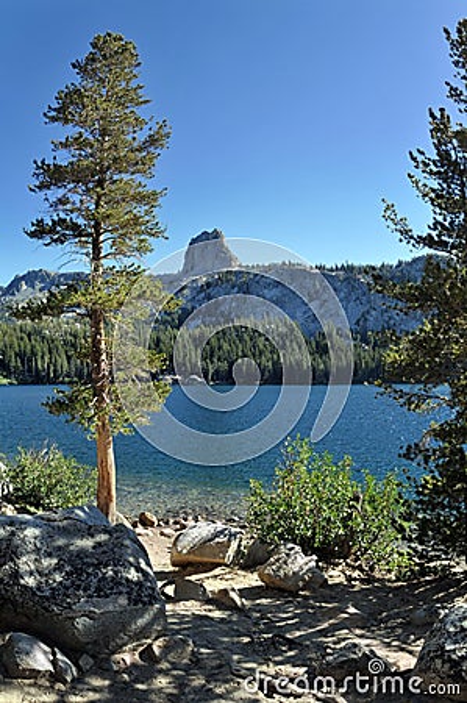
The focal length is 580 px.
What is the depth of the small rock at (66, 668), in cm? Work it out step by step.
Edge pixels: (52, 651), (77, 677)
Actual size ≈ 30.0 cm
Apparent size = √((77 - 52)² + (677 - 651)²) = 36 px
Distance from the camera = focal length × actual size / apparent size = 580 × 30.0 / 36 = 483.3 cm
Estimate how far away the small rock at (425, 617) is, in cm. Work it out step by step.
Edge pixels: (409, 616), (438, 616)
Actual size ≈ 34.9 cm
Apparent size = 438 - 409 = 29 px
Distance from the camera = focal length × actual size / apparent size = 580 × 34.9 / 29 = 698.0 cm
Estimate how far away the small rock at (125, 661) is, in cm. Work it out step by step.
Edge pixels: (111, 665), (138, 656)
Actual size ≈ 25.9 cm
Apparent size = √((138 - 111)² + (665 - 656)²) = 28 px
Distance from the camera = focal length × actual size / apparent size = 580 × 25.9 / 28 = 536.5 cm
